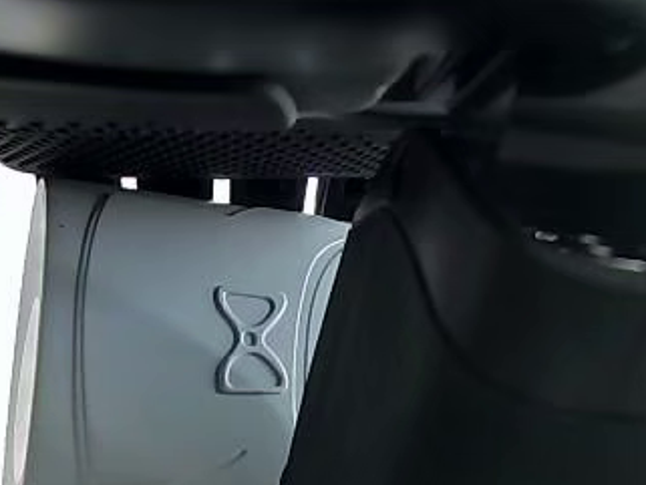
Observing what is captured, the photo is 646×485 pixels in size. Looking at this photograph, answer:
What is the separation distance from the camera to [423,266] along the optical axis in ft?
0.208

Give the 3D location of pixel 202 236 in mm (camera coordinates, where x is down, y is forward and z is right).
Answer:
(-1, 96, -19)

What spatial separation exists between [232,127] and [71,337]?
44mm

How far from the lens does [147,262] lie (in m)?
0.093

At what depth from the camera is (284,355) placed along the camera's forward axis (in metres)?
0.096

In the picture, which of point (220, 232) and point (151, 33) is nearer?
point (151, 33)

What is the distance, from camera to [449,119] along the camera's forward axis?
0.065 m

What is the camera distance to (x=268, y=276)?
98 millimetres

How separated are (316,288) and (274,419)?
0.072ft

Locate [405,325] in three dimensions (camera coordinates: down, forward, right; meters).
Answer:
(0.009, 0.066, 0.009)

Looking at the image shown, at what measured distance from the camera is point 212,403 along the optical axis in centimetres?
9.2

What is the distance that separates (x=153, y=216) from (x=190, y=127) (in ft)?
0.096

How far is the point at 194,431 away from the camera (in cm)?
9.1

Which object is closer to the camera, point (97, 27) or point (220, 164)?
point (97, 27)

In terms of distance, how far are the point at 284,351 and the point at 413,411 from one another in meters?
0.034

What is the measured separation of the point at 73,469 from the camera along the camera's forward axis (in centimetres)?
8.6

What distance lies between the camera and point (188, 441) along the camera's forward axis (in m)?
0.090

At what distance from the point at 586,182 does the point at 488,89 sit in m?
0.013

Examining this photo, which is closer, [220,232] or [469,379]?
[469,379]

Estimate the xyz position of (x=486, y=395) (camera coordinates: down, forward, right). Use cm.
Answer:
(1.5, 5.9, 1.5)

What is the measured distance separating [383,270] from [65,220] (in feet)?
0.167
